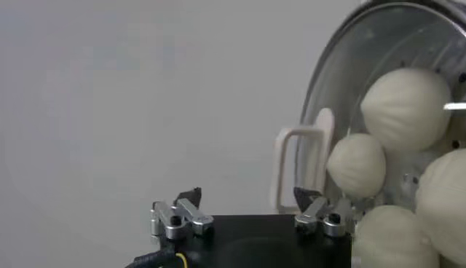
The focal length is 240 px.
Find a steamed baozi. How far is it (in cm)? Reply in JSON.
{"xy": [405, 116], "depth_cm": 19.8}
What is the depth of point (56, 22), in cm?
49.5
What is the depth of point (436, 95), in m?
0.189
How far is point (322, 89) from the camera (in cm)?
31.9
